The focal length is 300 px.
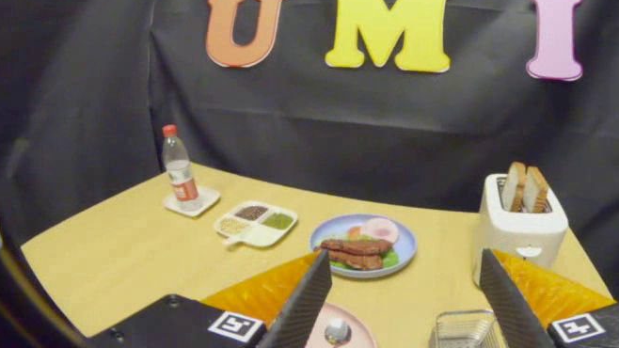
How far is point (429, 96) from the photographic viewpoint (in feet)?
2.254

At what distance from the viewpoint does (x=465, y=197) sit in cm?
74.6

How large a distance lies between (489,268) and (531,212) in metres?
0.332

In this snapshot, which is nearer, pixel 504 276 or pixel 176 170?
pixel 504 276

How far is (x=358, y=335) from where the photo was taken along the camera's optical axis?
0.351 m

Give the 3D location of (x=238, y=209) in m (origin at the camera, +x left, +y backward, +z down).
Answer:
(0.171, -0.697, 0.098)

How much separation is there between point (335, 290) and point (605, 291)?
0.461 metres

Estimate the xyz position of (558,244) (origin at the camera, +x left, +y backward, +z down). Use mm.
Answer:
(-322, -304, 134)

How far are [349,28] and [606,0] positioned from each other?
0.734 meters

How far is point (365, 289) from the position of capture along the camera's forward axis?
0.464 m

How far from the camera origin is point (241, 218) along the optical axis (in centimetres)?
66.1

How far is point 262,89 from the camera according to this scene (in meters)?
0.872

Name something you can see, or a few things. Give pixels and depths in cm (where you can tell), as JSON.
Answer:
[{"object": "divided condiment dish", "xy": [256, 222], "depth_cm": 64.6}, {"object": "wire cutlery holder", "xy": [467, 345]}, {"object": "white toaster", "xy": [517, 229], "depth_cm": 32.6}, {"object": "water bottle", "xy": [180, 171]}]

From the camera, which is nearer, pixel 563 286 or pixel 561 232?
pixel 563 286

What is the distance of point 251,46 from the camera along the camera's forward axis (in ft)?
2.758

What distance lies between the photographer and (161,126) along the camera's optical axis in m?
1.084

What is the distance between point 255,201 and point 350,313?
41.7 centimetres

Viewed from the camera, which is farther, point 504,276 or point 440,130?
point 440,130
